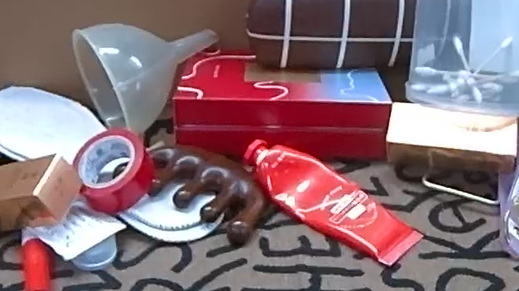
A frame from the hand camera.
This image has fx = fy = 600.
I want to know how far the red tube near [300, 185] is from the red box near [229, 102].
7.2 cm

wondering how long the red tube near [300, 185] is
11.5 cm

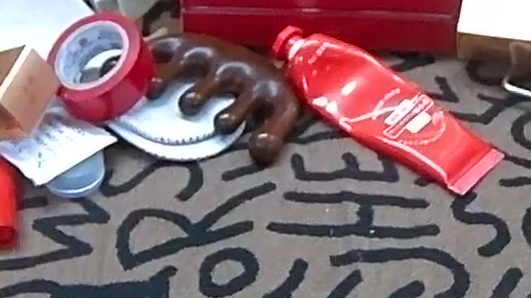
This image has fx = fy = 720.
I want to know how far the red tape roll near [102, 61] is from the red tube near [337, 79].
10.8 cm

